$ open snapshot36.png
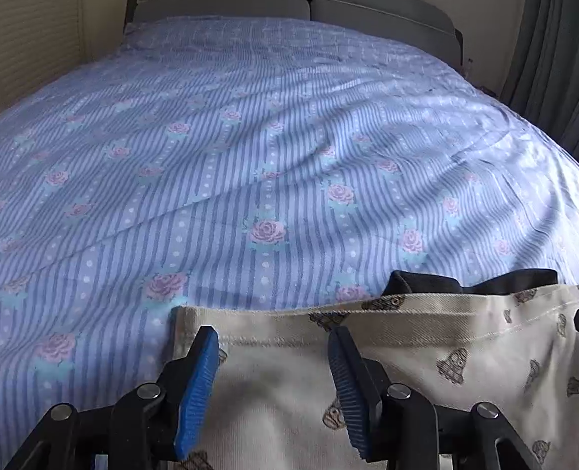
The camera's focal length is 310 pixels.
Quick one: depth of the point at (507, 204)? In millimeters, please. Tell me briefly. Looks like 266 mm.
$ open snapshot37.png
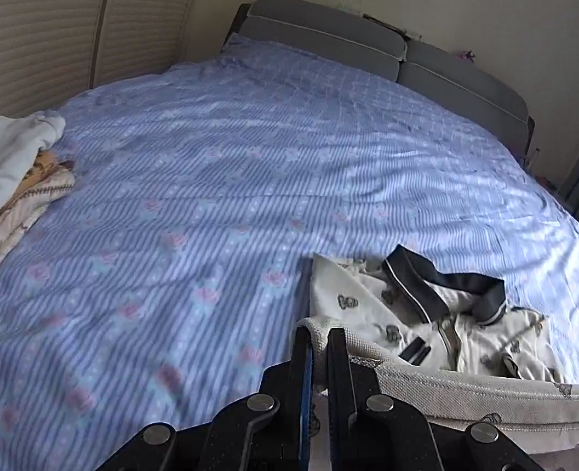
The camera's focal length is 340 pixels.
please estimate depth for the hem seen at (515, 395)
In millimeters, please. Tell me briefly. Looks like 109 mm.
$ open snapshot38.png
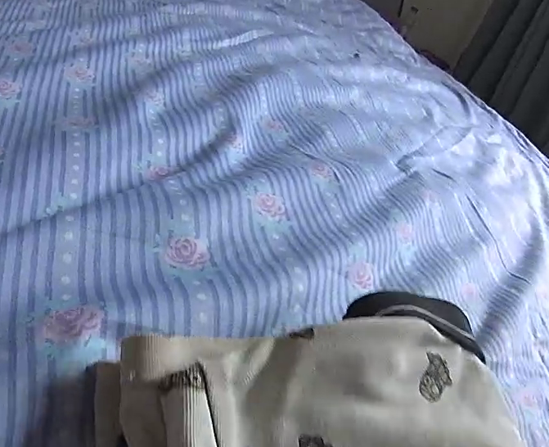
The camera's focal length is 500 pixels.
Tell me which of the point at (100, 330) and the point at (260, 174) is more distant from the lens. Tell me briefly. That's the point at (260, 174).
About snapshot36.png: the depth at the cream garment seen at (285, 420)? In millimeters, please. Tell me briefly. Roughly 112 mm.
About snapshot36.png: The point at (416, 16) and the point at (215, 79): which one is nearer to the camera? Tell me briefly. Closer: the point at (215, 79)
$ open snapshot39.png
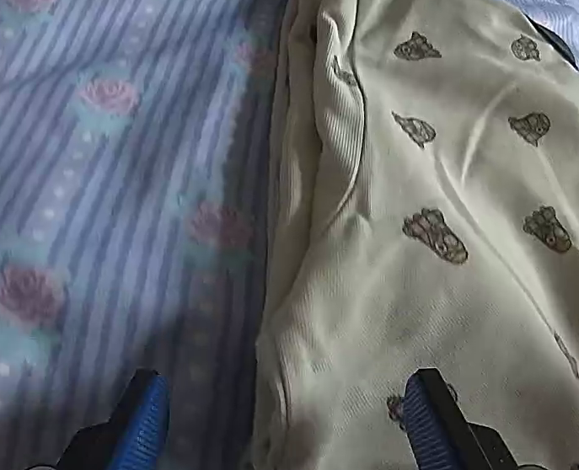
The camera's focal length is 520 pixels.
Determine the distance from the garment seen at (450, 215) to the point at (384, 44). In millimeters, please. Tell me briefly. About 98 mm apart.
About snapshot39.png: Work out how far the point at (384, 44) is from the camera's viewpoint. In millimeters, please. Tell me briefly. Maybe 223 mm.
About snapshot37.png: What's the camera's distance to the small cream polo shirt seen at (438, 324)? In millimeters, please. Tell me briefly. Looks like 321 mm.
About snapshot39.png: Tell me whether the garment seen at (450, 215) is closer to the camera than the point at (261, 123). Yes
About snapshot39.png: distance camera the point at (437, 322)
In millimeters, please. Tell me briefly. 150 mm from the camera.
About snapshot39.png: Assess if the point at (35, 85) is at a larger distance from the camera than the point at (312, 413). Yes
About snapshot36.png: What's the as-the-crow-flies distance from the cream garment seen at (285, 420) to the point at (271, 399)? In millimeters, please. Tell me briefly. Close to 11 mm.
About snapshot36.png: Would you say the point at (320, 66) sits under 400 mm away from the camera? No
